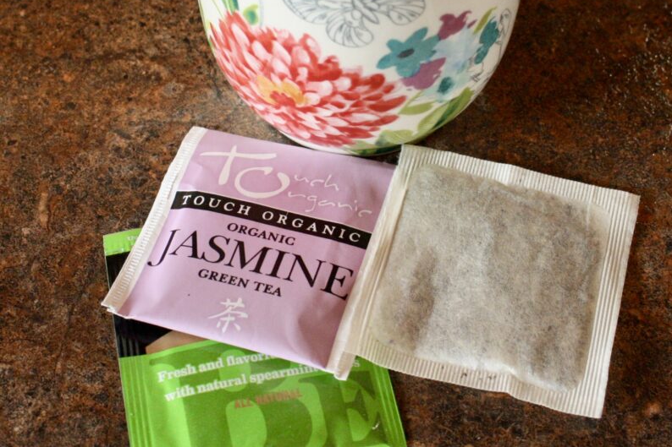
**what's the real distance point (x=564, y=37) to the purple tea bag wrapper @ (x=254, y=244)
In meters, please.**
0.113 m

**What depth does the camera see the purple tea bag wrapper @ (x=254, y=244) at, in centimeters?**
32.5 cm

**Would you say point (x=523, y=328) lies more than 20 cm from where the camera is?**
Yes

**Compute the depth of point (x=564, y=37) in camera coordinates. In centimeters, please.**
37.7 cm

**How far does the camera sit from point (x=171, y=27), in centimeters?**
37.5 cm

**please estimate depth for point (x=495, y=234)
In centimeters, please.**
32.7 cm

